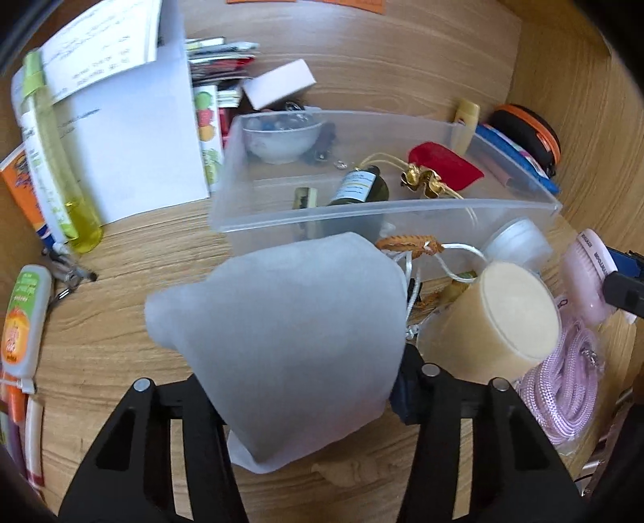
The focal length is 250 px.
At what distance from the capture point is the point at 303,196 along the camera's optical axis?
17.9 cm

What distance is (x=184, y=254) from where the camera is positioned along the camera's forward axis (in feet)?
0.56

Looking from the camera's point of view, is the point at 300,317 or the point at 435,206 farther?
the point at 435,206

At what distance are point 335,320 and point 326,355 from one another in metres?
0.01

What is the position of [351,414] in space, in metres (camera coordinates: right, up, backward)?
(0.010, -0.052, -0.072)

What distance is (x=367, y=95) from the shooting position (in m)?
0.30

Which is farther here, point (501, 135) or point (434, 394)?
point (501, 135)

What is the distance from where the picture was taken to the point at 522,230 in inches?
4.94

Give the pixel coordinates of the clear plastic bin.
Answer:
(386, 211)

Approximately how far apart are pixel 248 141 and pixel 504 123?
432 mm

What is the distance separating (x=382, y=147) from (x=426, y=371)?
0.23 meters

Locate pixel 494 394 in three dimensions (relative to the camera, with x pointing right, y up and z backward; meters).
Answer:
(0.057, -0.044, -0.058)

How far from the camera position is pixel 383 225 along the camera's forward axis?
10.8cm

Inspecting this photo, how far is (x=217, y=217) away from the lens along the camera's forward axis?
3.56 inches

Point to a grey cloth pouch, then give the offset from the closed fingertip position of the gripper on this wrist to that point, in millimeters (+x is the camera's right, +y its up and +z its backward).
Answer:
[290, 338], offset (-9, 12, 62)

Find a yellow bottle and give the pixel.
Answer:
(65,169)

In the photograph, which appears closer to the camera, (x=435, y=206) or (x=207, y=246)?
(x=435, y=206)

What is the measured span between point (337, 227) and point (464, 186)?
6.21 inches

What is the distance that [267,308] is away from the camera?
0.07m

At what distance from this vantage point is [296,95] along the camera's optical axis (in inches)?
9.19
